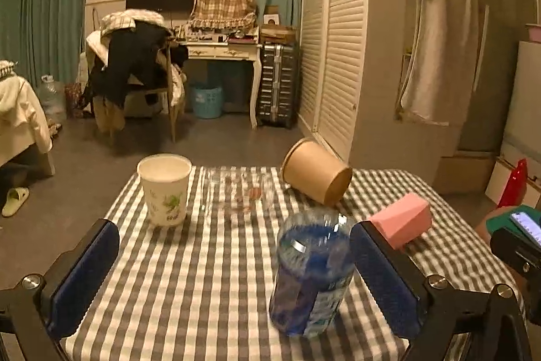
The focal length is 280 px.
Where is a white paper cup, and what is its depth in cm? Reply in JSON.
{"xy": [166, 197], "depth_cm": 33.9}
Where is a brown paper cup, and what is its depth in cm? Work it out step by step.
Location: (311, 168)
Opposite edges: (302, 192), (330, 153)
Apparent size = sqrt((330 - 302)**2 + (192 - 153)**2) = 48 px
True size ~ 7.4 cm
Distance = focal length * true size / apparent size = 280 * 7.4 / 48 = 43.2 cm
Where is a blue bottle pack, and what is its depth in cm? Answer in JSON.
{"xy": [313, 253], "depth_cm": 18.8}
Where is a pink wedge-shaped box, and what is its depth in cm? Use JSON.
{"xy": [405, 220], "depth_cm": 29.6}
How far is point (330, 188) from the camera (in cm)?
38.9
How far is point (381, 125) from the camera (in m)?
1.197
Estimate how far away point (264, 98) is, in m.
2.332
